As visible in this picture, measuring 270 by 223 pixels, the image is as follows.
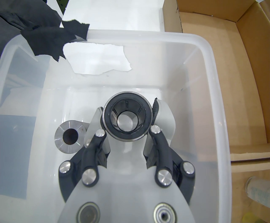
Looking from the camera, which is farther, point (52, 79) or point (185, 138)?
point (52, 79)

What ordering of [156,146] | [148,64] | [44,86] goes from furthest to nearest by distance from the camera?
[44,86] → [148,64] → [156,146]

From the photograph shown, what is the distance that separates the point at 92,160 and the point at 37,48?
0.413 feet

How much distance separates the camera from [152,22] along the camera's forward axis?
0.730 ft

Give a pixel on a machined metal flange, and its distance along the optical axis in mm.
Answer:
(61, 131), 116 mm

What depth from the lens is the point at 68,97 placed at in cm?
17.7

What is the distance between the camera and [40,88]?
0.170 metres

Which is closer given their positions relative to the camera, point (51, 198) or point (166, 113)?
point (166, 113)

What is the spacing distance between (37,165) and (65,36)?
19.1cm

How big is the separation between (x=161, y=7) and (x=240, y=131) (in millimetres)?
324

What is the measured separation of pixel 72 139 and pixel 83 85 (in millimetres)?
99

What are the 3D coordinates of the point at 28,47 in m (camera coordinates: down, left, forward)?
(-0.063, 0.107, 0.097)

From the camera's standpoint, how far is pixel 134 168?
6.10 inches

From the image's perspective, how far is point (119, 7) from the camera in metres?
0.231

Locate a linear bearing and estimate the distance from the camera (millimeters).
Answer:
(108, 114), 106 millimeters

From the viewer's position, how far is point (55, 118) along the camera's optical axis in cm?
16.8

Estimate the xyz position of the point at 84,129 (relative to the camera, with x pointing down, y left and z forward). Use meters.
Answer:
(0.026, 0.055, 0.117)

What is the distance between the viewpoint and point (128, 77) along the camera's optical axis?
0.158 m

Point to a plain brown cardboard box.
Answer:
(242, 84)

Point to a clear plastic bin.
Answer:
(147,34)

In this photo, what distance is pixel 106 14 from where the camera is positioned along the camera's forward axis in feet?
0.737
